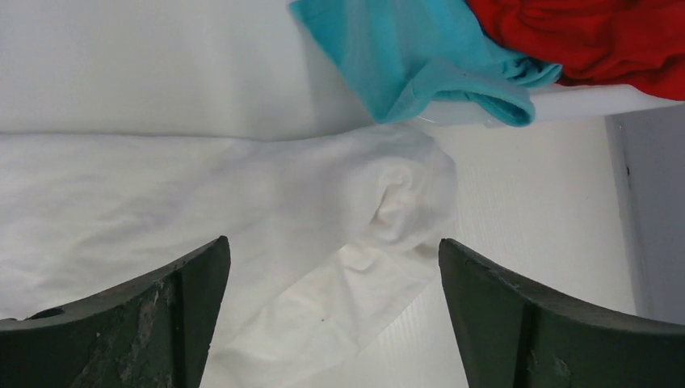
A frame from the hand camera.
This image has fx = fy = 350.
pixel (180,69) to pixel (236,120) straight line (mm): 57
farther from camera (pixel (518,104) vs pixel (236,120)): pixel (236,120)
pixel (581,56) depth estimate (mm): 237
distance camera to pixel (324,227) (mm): 295
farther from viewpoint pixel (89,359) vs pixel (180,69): pixel (180,69)
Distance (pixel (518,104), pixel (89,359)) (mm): 198
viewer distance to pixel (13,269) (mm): 258
